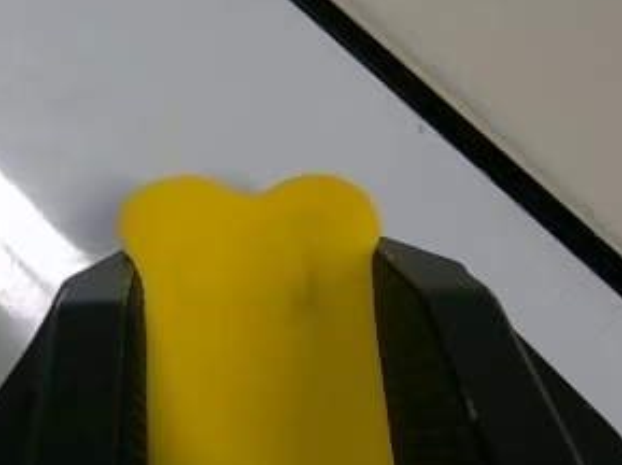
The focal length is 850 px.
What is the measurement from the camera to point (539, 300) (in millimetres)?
123

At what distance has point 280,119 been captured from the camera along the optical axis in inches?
4.89

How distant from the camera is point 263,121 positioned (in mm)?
123

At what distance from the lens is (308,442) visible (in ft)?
0.298

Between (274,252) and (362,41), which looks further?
(362,41)

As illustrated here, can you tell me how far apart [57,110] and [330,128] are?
0.040m

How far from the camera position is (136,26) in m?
0.124

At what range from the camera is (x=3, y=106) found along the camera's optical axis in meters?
0.117

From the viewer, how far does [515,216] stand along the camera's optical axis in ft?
0.418

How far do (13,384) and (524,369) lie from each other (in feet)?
0.144

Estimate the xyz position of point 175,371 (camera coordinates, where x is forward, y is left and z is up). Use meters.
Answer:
(0.091, 0.015, -0.015)

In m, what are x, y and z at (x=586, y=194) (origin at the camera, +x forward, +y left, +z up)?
(0.133, -0.040, 0.006)

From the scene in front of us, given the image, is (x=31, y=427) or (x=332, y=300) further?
(x=332, y=300)

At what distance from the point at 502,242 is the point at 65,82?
0.066 metres

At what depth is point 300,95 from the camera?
0.414 feet

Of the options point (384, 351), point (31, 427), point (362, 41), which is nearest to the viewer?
point (31, 427)

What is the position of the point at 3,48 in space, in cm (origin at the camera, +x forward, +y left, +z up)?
(11.9, 4.5, 2.7)

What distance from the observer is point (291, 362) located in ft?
0.310

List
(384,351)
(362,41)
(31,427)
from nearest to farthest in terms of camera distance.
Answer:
(31,427) → (384,351) → (362,41)

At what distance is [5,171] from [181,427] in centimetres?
4.9

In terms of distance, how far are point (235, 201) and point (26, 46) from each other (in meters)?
0.044

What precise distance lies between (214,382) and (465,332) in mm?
28

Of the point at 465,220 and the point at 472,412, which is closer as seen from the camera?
the point at 472,412
